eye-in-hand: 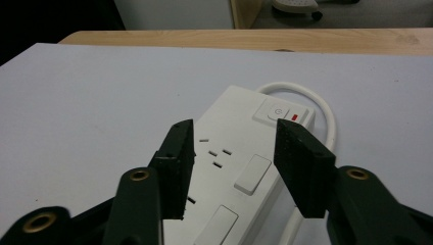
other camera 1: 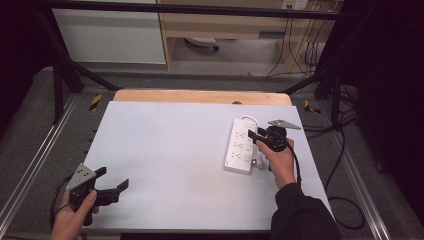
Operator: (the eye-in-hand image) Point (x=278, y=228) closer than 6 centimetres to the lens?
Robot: No.
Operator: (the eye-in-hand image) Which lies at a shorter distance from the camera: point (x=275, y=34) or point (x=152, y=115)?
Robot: Point (x=152, y=115).
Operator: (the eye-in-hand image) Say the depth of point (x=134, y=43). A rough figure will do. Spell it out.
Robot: Forty-three centimetres.
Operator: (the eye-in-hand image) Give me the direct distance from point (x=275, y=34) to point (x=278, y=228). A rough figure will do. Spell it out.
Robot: Thirty centimetres.
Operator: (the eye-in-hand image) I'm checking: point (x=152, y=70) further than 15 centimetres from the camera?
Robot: Yes.
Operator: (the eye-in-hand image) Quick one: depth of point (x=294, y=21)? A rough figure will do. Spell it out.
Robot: One hundred fifty-six centimetres.
